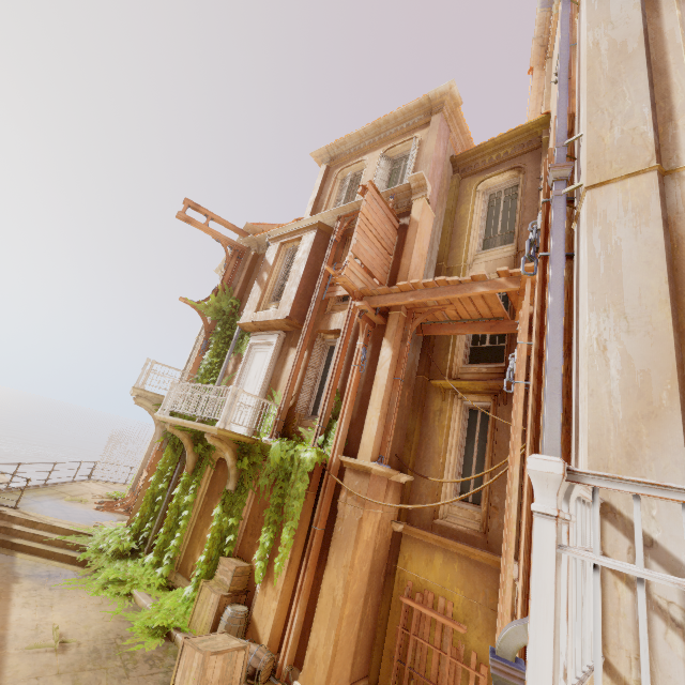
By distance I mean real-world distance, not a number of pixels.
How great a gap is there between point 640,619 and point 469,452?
8.10 m

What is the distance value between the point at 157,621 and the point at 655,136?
1175cm

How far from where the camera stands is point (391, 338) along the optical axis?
8.77 meters

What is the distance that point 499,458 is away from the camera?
7.82 metres

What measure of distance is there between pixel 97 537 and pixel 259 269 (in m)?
11.1

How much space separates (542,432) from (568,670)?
6.55 ft

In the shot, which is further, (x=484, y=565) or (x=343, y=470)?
(x=343, y=470)

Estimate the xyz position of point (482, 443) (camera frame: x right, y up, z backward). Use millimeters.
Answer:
(3527, -2554, -8648)

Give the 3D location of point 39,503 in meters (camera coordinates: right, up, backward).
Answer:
(-11.24, -5.97, -12.69)

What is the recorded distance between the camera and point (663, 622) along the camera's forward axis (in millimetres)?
1928

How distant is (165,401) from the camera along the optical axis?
11.0 metres

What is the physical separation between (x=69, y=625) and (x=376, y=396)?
811cm

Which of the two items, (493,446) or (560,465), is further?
(493,446)

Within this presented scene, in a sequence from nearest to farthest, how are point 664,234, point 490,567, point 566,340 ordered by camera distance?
point 664,234 < point 566,340 < point 490,567

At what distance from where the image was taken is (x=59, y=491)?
1496 centimetres

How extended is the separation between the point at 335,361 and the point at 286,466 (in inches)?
119

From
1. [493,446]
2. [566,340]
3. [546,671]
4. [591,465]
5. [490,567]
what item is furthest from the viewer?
[493,446]

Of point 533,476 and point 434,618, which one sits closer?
point 533,476

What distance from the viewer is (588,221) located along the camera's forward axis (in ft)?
10.4

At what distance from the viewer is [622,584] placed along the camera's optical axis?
2.09 m

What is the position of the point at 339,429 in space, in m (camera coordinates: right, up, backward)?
(-0.07, -2.17, -8.53)

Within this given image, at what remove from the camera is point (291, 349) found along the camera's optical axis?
1140cm

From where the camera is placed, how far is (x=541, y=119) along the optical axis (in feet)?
34.3
